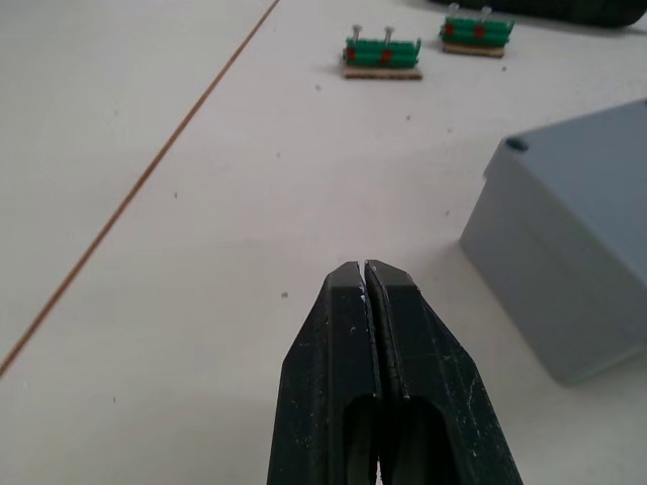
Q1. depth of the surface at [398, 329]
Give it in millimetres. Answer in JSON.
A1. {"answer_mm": 68}

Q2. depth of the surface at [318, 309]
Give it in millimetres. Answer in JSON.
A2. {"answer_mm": 77}

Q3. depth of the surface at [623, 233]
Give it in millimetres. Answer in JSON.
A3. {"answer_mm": 108}

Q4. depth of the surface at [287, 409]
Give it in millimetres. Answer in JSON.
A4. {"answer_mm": 60}

